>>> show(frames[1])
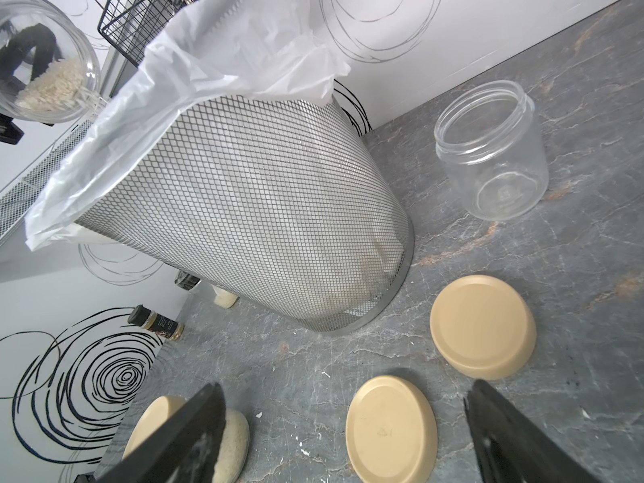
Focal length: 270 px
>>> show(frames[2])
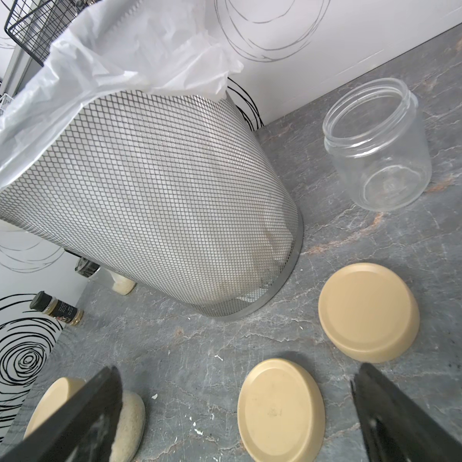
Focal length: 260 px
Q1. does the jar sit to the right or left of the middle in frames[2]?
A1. right

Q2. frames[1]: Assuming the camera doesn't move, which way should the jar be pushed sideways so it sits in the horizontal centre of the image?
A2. left

